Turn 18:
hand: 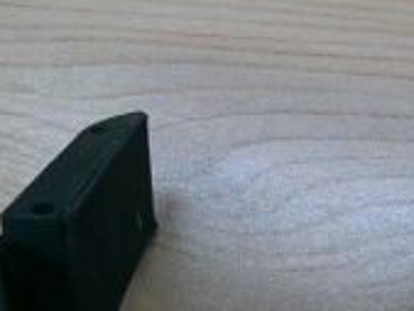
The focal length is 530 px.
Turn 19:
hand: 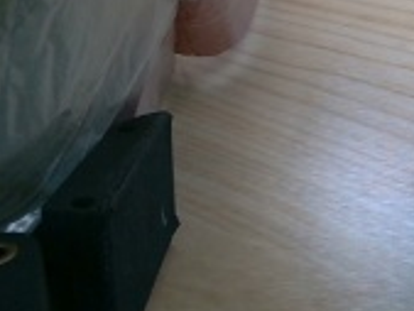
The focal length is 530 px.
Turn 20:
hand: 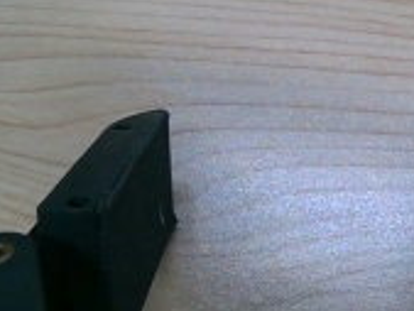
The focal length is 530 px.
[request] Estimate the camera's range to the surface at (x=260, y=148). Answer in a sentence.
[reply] Measured from the camera, the surface at (x=260, y=148) is 115 mm away.
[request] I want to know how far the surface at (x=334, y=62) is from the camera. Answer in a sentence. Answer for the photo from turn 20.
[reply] Looking through the camera, the surface at (x=334, y=62) is about 123 mm away.
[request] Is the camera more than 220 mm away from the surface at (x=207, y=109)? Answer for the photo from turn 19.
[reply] nope
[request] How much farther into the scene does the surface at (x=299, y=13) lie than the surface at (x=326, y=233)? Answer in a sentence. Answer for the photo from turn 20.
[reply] The surface at (x=299, y=13) is more remote from the camera than the surface at (x=326, y=233) by 25 mm.
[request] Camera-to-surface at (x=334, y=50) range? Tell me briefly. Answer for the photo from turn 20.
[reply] The depth of the surface at (x=334, y=50) is 124 mm.
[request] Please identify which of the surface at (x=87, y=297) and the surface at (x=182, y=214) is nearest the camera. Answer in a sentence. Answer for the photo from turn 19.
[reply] Between the surface at (x=87, y=297) and the surface at (x=182, y=214), the lens is nearest to the surface at (x=87, y=297).
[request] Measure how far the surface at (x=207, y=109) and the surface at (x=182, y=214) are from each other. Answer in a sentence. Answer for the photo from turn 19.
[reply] Measured point to point, the surface at (x=207, y=109) and the surface at (x=182, y=214) are 26 mm apart.
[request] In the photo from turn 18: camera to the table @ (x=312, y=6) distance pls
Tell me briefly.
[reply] Measured from the camera, the table @ (x=312, y=6) is 128 mm away.
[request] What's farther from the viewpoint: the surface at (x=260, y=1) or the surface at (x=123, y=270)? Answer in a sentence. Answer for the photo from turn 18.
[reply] From the camera's viewpoint, the farther of the surface at (x=260, y=1) and the surface at (x=123, y=270) is the surface at (x=260, y=1).
